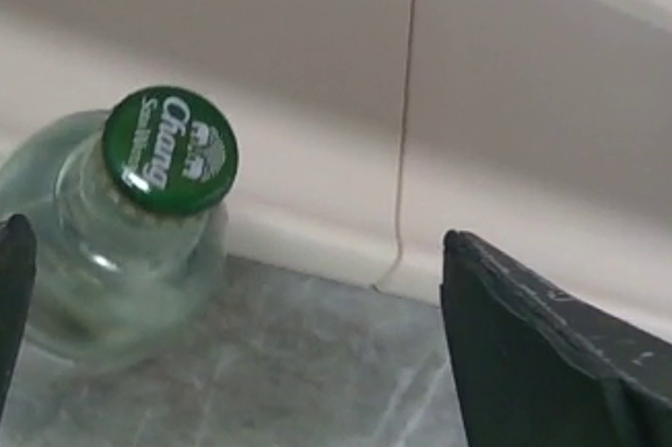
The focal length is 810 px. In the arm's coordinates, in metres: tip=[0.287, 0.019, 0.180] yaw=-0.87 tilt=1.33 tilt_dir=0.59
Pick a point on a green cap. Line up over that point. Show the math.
Green cap: at (168, 143)
Spot straight below the gripper: (158, 302)
Offset right in the image ≈ -0.014 m
Offset up in the image ≈ 0.018 m
Image right, in the arm's axes = (cos(yaw), sin(yaw)) = (cos(-0.87), sin(-0.87)) = (0.645, -0.764)
Image up, in the arm's axes = (-sin(yaw), cos(yaw)) = (0.764, 0.645)
Move = offset right · image right + offset up · image up = -0.014 · (0.645, -0.764) + 0.018 · (0.764, 0.645) = (0.005, 0.022) m
Goal = tip + move = (0.287, 0.019) + (0.005, 0.022) = (0.292, 0.041) m
Distance to move = √(0.005² + 0.022²) = 0.023 m
Lined up before the move (within 0.02 m)? 0.023 ≥ 0.02, so no
